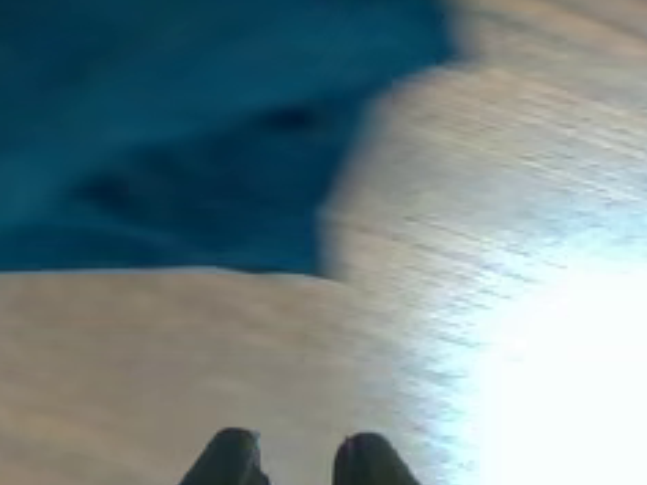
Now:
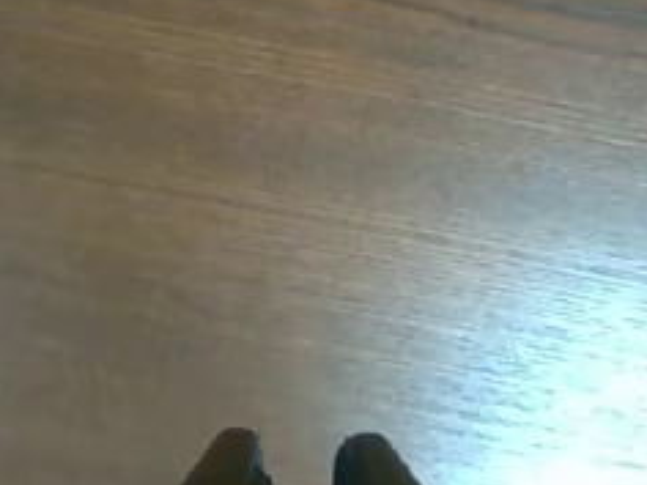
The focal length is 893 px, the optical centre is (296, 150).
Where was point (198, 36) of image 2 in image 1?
[476, 74]
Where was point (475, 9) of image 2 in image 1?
out of view
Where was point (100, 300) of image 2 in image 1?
[295, 345]
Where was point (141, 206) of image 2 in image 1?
[365, 252]
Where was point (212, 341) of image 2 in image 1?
[412, 402]
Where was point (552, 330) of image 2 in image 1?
out of view
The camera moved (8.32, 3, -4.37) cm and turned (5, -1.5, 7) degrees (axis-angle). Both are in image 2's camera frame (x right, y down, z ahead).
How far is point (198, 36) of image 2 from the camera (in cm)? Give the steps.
Match in image 1: (476, 74)
Lens distortion: small
Corrected for the turn = (476, 74) rotated by (-5, 1.5, -7) degrees = (494, 129)
Disparity in x = 494 - 198 = 296 px
Pixels from centre = 494 - 296 = 198 px
Depth = (focal length * move right - pixels from centre * move ahead) / disparity = (893 * 8.32 - 198 * (-4.37)) / 296 = (7429.76 - (-865.26)) / 296 = 8295.02 / 296 = 28.0 cm
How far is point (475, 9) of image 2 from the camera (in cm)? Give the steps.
Match in image 1: out of view, so can't triangulate
Estimated depth: about 27.6 cm
